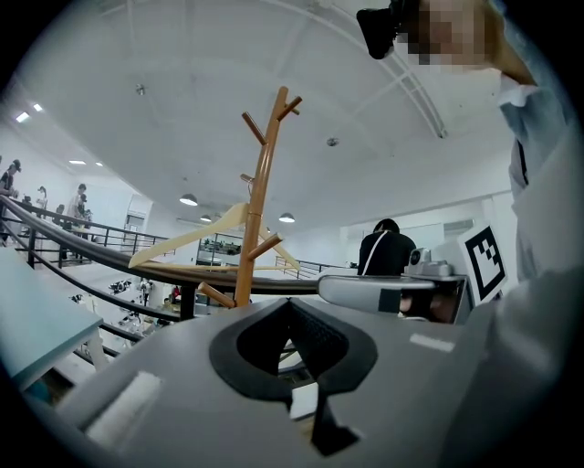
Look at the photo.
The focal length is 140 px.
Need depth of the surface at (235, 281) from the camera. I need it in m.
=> 0.577 metres
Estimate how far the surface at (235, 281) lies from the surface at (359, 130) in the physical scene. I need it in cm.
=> 317.4 centimetres
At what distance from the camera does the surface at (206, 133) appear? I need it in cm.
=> 246.4 centimetres
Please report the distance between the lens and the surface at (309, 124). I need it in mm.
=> 2243 millimetres
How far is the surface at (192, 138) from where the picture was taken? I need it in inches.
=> 98.1 inches
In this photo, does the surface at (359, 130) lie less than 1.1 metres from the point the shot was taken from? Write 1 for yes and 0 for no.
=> 0
